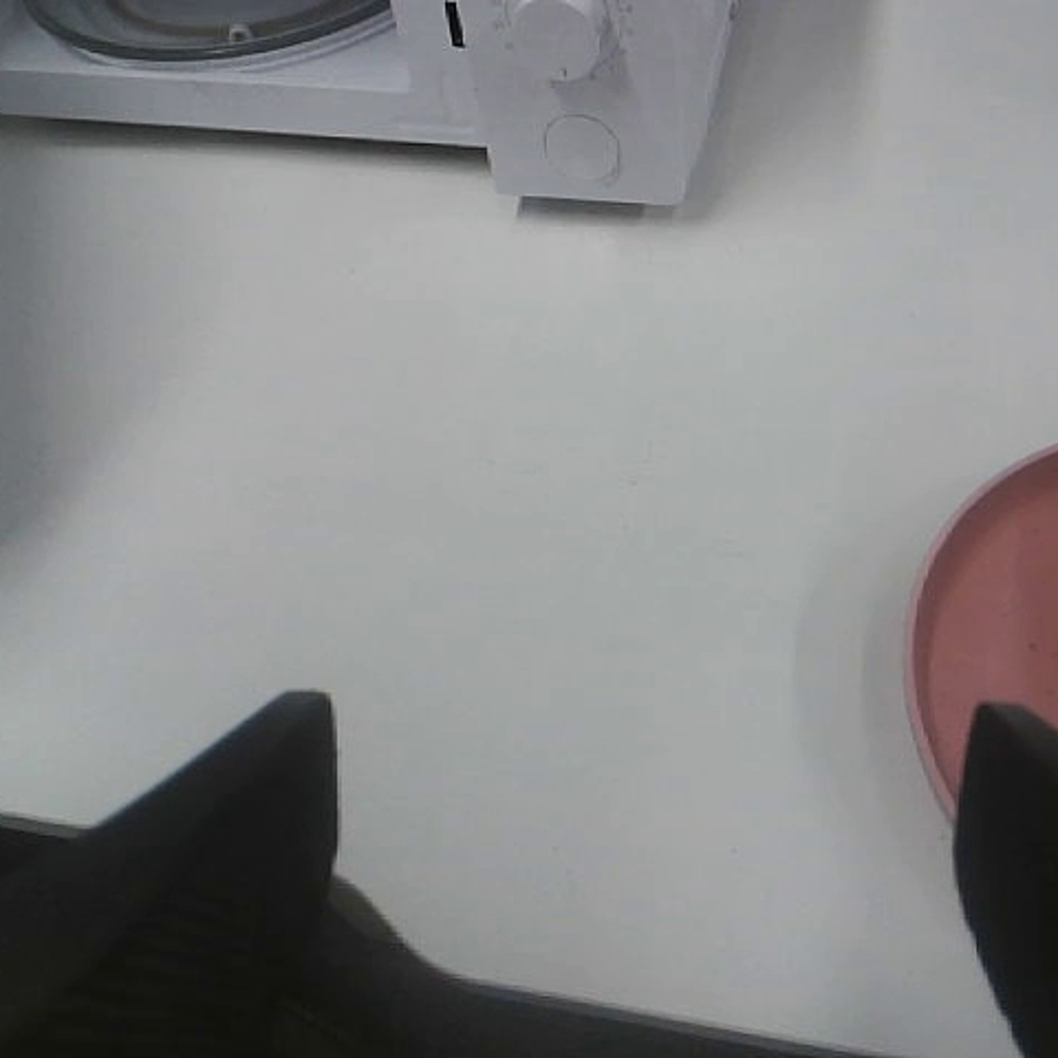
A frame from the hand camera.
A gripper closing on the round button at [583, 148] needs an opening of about 34 mm.
